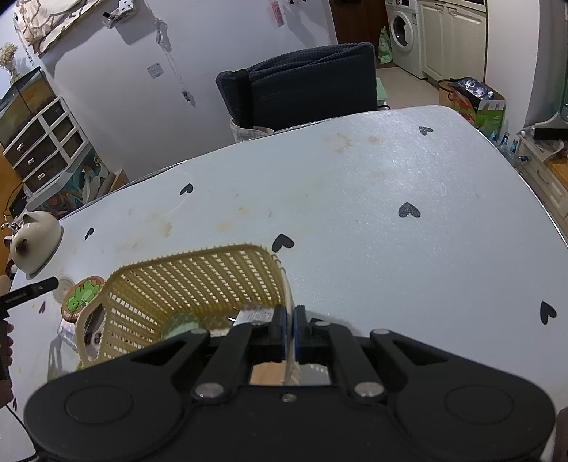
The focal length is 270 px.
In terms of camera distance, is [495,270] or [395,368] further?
[495,270]

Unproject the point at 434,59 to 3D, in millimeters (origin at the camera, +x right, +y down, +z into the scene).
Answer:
(1234, -1453, 1675)

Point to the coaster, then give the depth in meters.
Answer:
[83,296], 0.338 meters

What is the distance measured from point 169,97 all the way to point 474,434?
1.20 meters

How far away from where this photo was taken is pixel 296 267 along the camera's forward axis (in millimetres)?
301

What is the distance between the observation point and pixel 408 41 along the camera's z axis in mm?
1870

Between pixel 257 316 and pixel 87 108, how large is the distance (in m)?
1.24

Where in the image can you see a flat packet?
[256, 314]

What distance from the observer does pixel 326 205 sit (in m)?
0.35

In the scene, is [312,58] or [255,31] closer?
[312,58]

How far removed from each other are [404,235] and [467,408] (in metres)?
0.27

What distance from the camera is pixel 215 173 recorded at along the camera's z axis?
1.507 ft

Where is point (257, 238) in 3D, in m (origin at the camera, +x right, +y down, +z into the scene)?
(-0.034, 0.009, 0.342)

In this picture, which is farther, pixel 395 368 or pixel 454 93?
pixel 454 93

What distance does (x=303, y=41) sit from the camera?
0.83 m

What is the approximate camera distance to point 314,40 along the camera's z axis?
83.2cm

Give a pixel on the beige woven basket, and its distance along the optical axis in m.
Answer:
(198, 254), 0.221 m

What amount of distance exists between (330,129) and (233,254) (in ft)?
1.09

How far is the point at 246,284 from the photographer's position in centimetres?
24.2

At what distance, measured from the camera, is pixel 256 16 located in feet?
2.44
